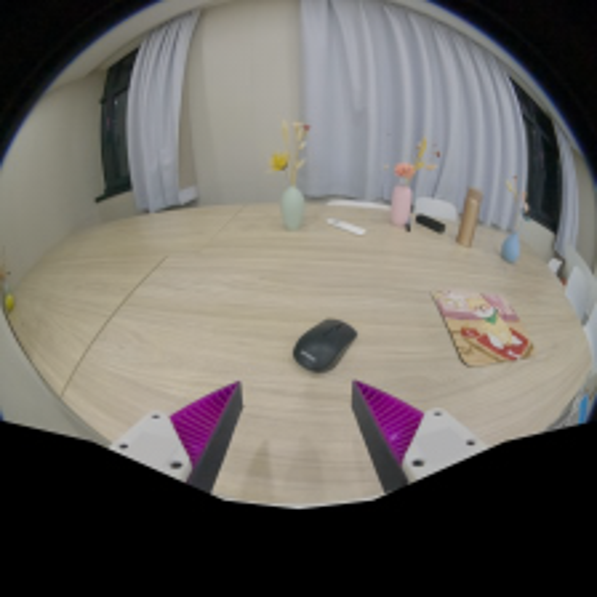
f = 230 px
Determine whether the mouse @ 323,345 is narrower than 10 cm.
yes
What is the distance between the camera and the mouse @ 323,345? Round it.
roughly 0.31 m
